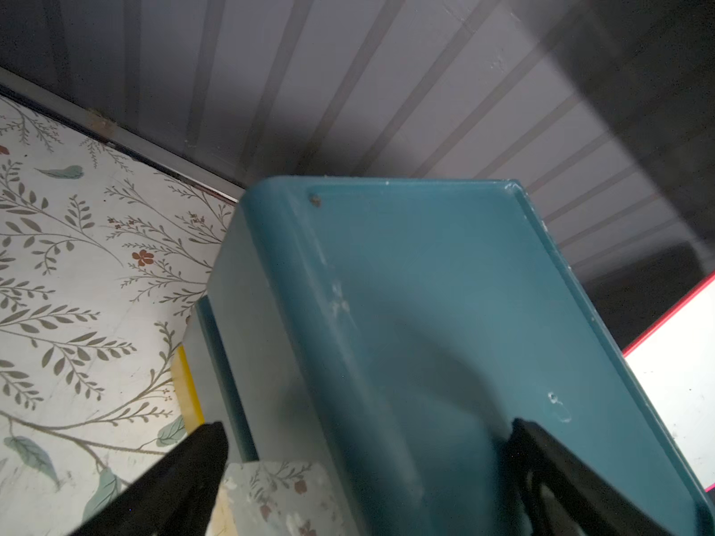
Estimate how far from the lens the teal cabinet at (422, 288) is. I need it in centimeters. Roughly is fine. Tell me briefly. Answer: From the viewpoint of this photo, the teal cabinet at (422, 288) is 10 centimeters away.
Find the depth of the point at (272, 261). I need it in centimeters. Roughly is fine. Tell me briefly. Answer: From where the picture was taken, the point at (272, 261) is about 8 centimeters away.
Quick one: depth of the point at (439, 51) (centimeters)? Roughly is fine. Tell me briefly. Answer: The depth of the point at (439, 51) is 24 centimeters.
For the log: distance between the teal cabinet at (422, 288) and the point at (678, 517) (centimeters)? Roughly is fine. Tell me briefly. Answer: The estimated distance from the point at (678, 517) to the teal cabinet at (422, 288) is 16 centimeters.
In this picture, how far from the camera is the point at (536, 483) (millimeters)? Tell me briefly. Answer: The camera sees the point at (536, 483) at a depth of 81 millimeters.
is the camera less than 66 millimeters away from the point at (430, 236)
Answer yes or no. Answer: No
